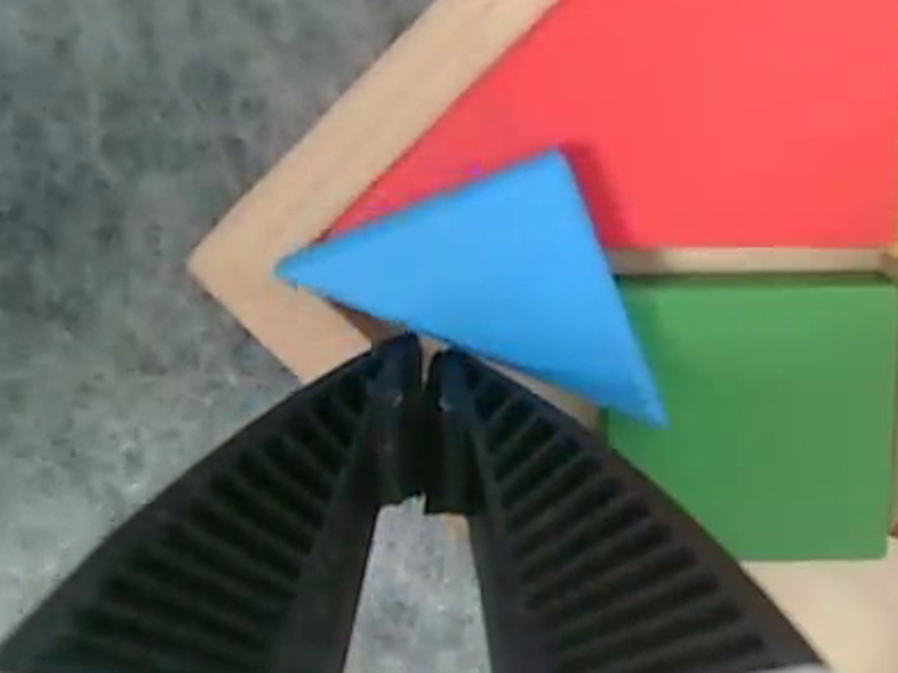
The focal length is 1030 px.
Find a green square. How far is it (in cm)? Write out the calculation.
Position in the image: (757, 406)
Opposite edges: (605, 416), (896, 416)
Size in the image = 896 - 605 = 291 px
Real size ≈ 3.6 cm
Depth = focal length · real size / size in the image = 1030 · 3.6 / 291 = 12.7 cm
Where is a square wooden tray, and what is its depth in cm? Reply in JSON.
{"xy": [434, 49], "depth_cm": 12.2}
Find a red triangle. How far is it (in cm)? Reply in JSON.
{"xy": [713, 49], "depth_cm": 12.2}
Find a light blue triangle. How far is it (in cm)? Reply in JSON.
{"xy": [493, 273], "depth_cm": 12.4}
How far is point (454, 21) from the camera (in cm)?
12.1
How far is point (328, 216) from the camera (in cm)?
12.5
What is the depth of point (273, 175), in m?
0.12
